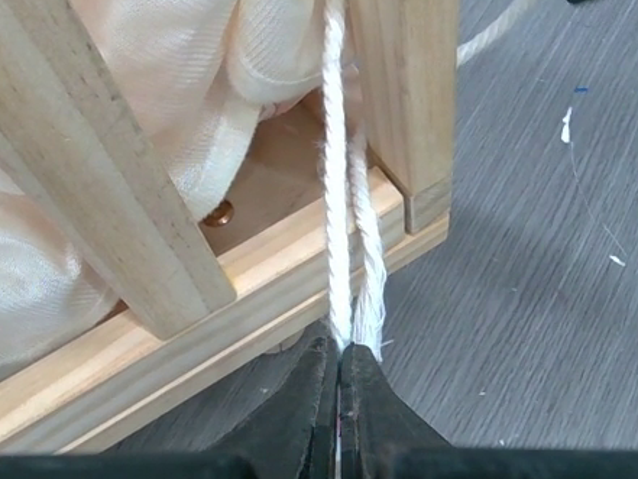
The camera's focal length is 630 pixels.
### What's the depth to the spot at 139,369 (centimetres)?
roughly 17.9 centimetres

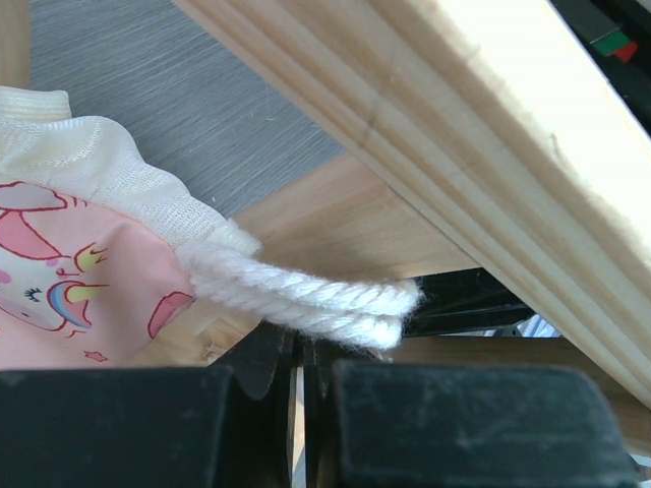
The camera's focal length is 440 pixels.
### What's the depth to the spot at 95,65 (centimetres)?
roughly 30.2 centimetres

